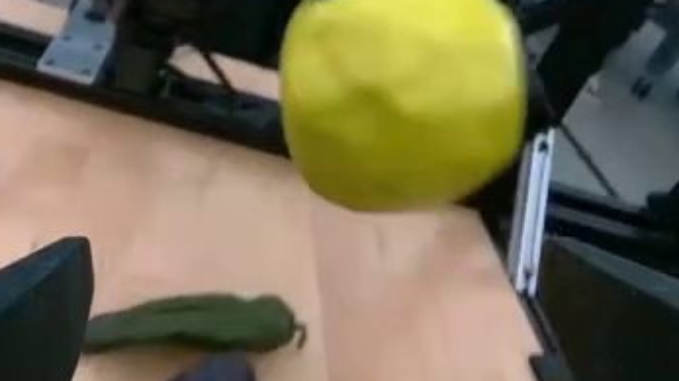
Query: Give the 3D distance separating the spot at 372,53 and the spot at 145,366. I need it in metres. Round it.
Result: 0.26 metres
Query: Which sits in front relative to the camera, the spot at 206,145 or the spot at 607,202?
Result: the spot at 206,145
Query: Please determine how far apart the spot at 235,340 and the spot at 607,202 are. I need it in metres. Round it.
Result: 0.53 metres
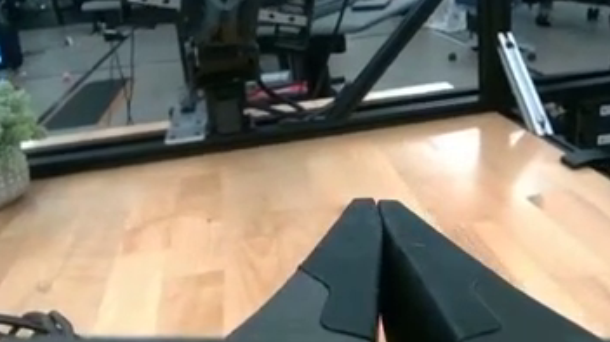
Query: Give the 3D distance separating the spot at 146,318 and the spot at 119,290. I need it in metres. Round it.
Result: 0.05 metres
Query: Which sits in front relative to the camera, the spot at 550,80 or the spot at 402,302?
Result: the spot at 402,302
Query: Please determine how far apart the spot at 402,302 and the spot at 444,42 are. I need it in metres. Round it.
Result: 4.64 metres
